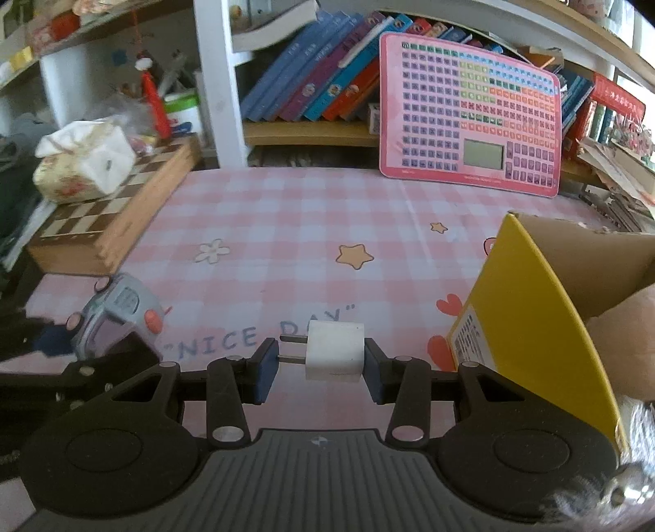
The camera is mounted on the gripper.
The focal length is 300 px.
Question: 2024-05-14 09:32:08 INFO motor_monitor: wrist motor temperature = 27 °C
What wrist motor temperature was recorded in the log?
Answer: The recorded wrist motor temperature was 27 °C.

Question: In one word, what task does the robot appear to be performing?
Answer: Grasping

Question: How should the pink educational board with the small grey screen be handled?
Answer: Gently, without pressing the screen.

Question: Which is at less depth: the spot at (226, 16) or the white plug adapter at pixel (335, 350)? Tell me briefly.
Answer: The closer one is the white plug adapter at pixel (335, 350).

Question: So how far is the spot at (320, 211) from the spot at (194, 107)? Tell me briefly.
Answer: About 31.0 cm.

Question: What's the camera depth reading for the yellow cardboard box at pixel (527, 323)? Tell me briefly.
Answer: I'd say 12.3 cm.

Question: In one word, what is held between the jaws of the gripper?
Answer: Adapter

